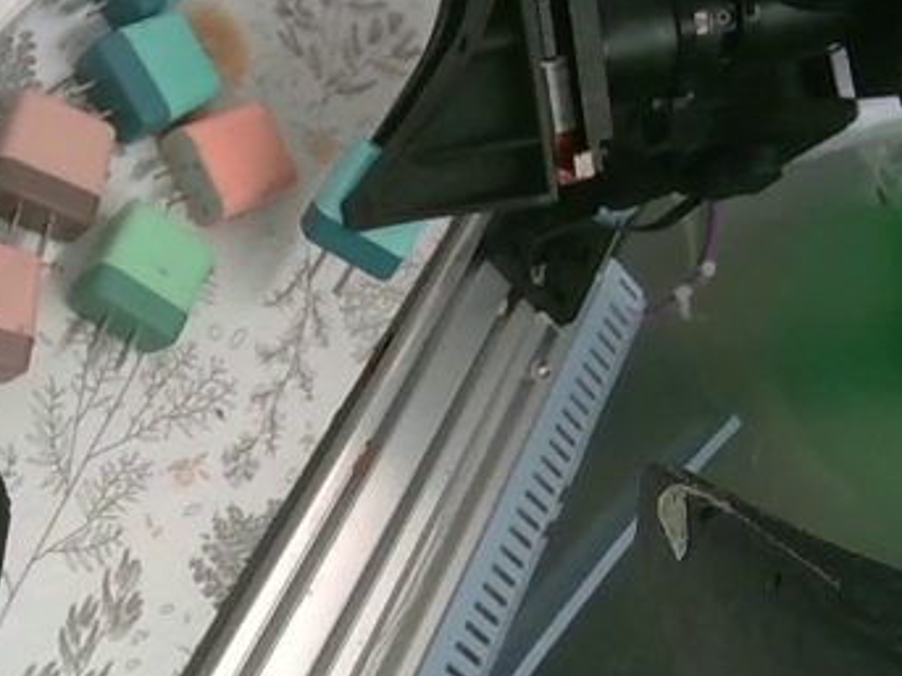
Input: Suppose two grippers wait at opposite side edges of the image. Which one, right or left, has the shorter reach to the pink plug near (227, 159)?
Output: left
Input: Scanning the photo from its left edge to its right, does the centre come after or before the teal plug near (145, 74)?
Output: after
